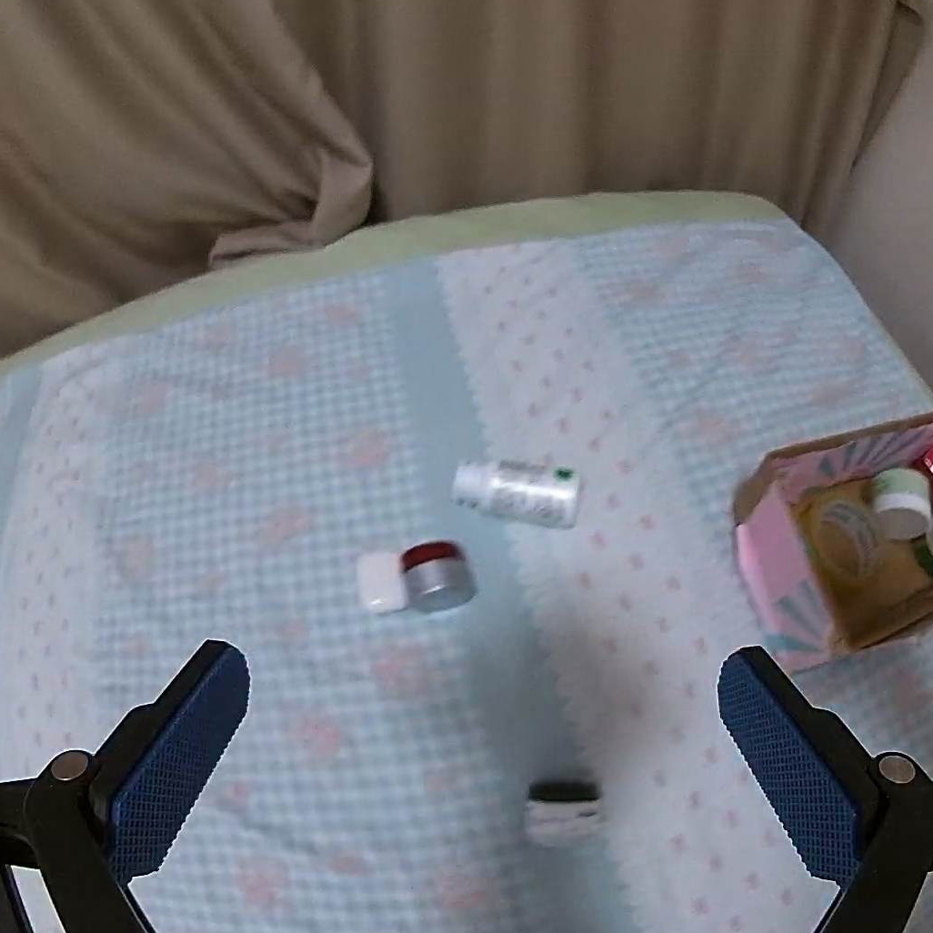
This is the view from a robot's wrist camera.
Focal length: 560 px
- If I poke the tape roll at x=845, y=528 on its left side, will it slide toward the centre of the photo?
- No.
- Working rightmost-first in the camera view, which should be grasped before the other, the white bottle at x=517, y=492 or the tape roll at x=845, y=528?
- The tape roll.
- Along the image's horizontal, which way should someone push the red-topped silver jar at x=436, y=577 to move it toward the green jar at x=899, y=501, right or left?
- Right.
- From the camera's view, does putting your hand on the right side of the green jar at x=899, y=501 and pushing move the green jar at x=899, y=501 toward the small black-lidded jar at x=563, y=807?
- Yes.
